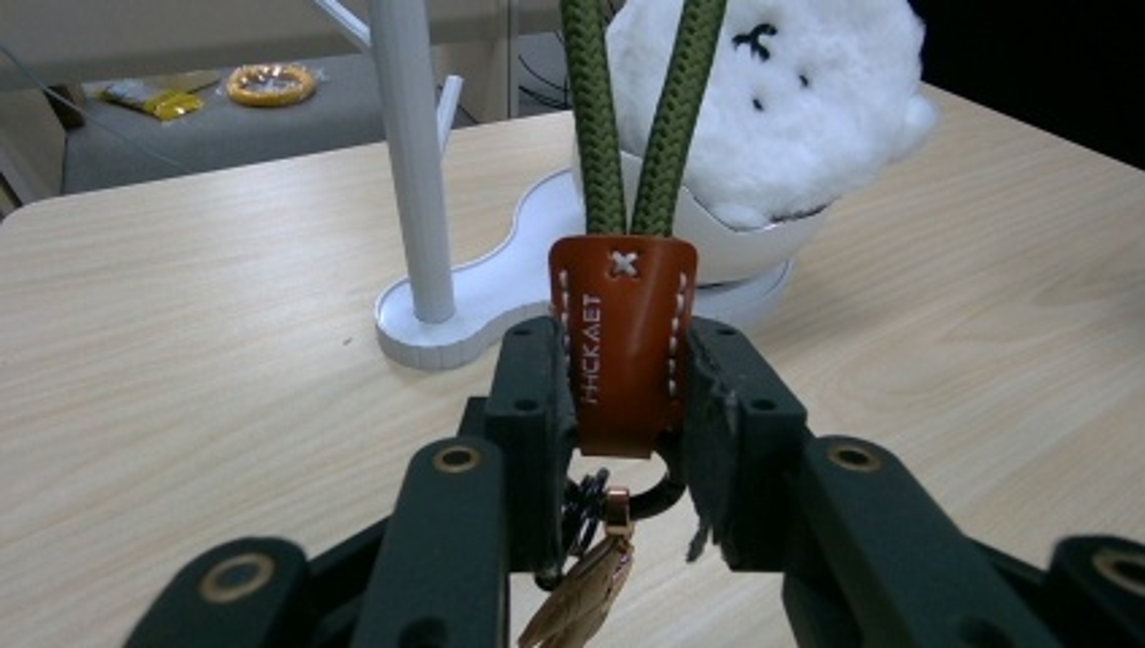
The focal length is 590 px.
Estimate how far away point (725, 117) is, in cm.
26.0
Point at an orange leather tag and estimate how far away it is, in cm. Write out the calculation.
Location: (622, 276)
Edges: (622, 236), (622, 454)
Apparent span = 454 − 236 = 218 px
Actual span ≈ 3.8 cm
Distance = focal length × actual span ÷ apparent span = 590 × 3.8 ÷ 218 = 10.3 cm
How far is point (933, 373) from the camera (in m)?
0.30
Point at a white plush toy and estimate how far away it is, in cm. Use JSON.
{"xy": [816, 114], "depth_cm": 26.6}
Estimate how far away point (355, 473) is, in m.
0.23
